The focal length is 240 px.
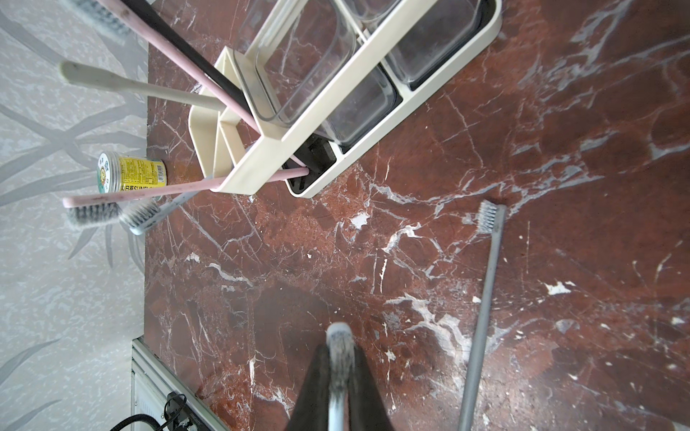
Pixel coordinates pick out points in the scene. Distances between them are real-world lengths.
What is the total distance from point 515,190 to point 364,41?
0.144m

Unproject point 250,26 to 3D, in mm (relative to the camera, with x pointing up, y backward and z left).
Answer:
(247, -337, 119)

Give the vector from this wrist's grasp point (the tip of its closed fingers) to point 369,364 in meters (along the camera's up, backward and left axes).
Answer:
(-0.088, -0.150, -0.033)

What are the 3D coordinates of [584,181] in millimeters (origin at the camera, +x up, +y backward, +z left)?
(21, -158, -162)

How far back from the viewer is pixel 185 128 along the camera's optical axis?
1.440ft

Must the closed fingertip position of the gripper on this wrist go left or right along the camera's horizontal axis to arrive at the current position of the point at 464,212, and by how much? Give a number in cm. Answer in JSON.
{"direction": "right", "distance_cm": 10.3}

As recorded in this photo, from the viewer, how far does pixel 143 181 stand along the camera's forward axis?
0.452 meters

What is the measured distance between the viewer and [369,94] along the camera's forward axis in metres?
0.207

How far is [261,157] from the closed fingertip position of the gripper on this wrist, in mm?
132

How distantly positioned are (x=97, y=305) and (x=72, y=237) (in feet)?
0.504

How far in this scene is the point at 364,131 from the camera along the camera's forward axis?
22.3 cm

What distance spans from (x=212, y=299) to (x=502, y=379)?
0.399 m

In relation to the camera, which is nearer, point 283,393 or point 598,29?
point 598,29

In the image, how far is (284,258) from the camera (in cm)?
31.0

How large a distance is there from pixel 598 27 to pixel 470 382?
244 millimetres

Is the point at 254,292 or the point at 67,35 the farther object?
the point at 67,35

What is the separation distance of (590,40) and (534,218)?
0.110 m

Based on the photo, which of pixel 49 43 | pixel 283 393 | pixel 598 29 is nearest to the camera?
pixel 598 29

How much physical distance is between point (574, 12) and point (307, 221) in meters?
0.264

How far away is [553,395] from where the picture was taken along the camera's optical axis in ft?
0.551

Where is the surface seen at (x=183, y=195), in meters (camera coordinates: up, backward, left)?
(0.015, -0.177, 0.111)

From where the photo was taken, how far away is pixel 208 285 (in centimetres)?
40.9

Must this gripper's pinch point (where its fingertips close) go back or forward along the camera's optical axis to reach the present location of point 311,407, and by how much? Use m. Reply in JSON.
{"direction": "back", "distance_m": 0.030}

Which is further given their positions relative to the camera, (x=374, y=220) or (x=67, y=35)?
(x=67, y=35)

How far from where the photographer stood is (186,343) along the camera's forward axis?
457 mm

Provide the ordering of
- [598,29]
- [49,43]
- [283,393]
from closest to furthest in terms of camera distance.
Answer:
[598,29]
[283,393]
[49,43]

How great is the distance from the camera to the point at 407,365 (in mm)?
225
